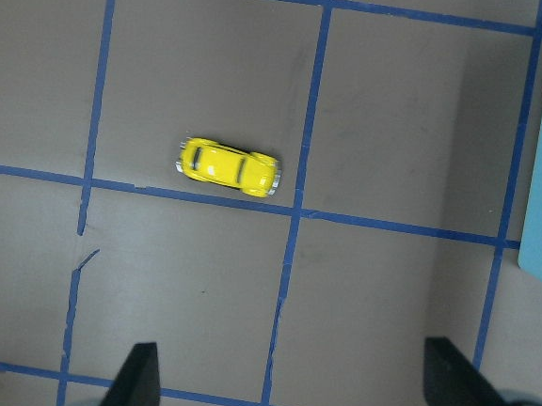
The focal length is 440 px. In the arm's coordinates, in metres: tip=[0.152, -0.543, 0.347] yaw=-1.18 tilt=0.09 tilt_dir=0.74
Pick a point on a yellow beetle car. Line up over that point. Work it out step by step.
Yellow beetle car: pixel (207, 161)
Where the gripper would land: (276, 237)
Error right in the picture ≈ -0.076 m
Error up in the picture ≈ 0.090 m
Picture right, in the arm's axes = (cos(yaw), sin(yaw)) = (cos(-1.18), sin(-1.18)) = (0.381, -0.925)
Picture up, in the arm's axes = (-sin(yaw), cos(yaw)) = (0.925, 0.381)
Move = error right × picture right + error up × picture up = -0.076 × (0.381, -0.925) + 0.090 × (0.925, 0.381) = (0.054, 0.105) m
Goal = tip + move = (0.152, -0.543) + (0.054, 0.105) = (0.206, -0.438) m
Distance to move = √(0.054² + 0.105²) = 0.118 m
Lined up before the move (within 0.02 m)? 0.118 ≥ 0.02, so no
